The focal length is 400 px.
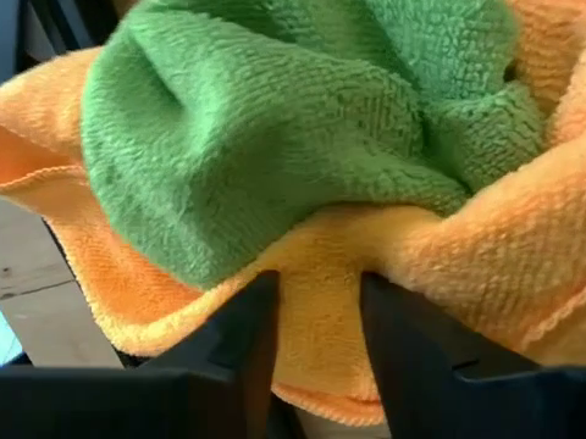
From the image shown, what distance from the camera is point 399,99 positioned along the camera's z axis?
0.086 metres

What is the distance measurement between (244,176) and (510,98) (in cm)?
5.6

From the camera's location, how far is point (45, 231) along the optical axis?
0.223 metres

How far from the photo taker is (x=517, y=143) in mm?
80

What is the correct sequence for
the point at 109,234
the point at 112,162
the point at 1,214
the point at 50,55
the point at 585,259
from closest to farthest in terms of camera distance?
1. the point at 585,259
2. the point at 112,162
3. the point at 109,234
4. the point at 50,55
5. the point at 1,214

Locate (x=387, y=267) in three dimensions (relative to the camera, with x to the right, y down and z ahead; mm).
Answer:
(22, 11, 91)

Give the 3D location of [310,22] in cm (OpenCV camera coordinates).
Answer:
(0.4, -4.5, 9.1)

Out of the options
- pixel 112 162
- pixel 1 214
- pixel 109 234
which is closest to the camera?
pixel 112 162

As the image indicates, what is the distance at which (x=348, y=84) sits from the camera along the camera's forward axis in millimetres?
82

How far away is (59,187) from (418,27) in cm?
12.3

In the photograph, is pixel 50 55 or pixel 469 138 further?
pixel 50 55

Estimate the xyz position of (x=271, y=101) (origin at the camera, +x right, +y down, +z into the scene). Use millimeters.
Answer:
(-4, -23, 79)

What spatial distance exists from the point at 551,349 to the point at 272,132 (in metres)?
0.073

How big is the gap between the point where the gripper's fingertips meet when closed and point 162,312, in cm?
5.2

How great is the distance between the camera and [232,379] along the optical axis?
53 millimetres

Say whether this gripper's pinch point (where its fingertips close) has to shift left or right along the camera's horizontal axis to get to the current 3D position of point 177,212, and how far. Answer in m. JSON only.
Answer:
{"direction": "left", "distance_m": 0.035}

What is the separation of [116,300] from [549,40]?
0.135m

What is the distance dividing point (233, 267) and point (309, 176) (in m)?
0.030

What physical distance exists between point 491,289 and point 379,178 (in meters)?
0.032

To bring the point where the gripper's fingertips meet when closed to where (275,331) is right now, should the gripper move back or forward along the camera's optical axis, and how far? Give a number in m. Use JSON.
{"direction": "back", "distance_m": 0.022}

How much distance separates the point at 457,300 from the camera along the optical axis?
82 mm

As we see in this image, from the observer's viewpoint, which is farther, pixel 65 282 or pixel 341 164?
pixel 65 282

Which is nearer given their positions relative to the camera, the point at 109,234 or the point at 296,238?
the point at 296,238

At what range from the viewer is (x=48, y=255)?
0.230m

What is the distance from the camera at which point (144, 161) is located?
90 millimetres

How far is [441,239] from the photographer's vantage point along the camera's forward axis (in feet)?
0.263

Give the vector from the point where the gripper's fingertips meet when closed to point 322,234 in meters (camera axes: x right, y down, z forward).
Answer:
(-0.002, -0.016, -0.014)
